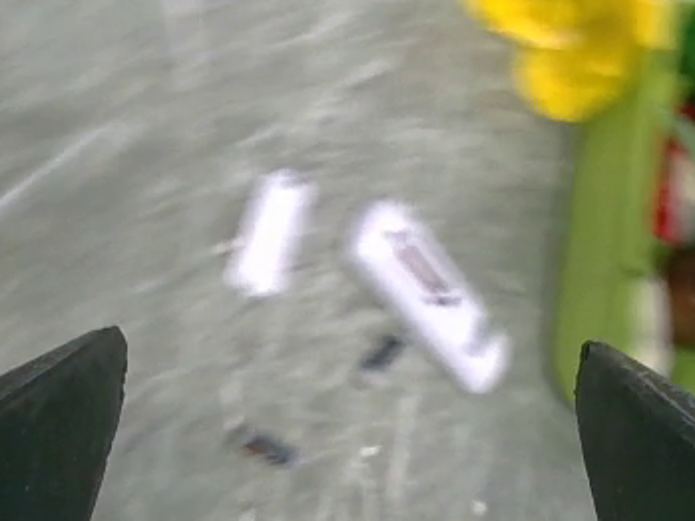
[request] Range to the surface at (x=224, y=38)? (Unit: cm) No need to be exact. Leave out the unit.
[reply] 39
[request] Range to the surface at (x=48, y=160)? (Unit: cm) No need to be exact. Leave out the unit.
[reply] 33
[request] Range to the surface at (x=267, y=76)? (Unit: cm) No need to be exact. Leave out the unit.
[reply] 41
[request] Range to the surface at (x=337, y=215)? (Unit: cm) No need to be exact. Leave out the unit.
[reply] 43
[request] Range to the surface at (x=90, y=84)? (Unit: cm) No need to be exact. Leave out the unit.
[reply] 34
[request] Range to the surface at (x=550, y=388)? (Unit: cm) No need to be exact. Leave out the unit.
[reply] 56
